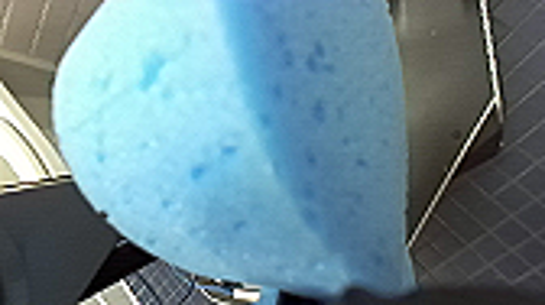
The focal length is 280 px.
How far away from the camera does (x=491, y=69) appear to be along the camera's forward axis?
1.052 feet

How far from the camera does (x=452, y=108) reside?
33.9 centimetres

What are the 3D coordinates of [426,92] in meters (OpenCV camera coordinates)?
(0.200, -0.077, 0.349)

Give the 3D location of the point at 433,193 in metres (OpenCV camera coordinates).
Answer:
(0.207, 0.047, 0.346)

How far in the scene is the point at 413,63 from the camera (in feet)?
1.16

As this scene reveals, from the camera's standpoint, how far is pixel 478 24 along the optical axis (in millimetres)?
329

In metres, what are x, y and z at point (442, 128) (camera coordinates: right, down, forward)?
(0.216, -0.033, 0.343)

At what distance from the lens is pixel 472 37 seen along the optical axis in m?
0.33

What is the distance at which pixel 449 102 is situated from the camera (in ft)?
1.12

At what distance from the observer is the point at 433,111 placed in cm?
34.7

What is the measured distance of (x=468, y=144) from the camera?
1.100 feet

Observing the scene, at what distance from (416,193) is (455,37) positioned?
0.19m

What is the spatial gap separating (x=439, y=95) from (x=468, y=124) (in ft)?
0.16

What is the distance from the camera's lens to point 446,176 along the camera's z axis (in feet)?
1.11
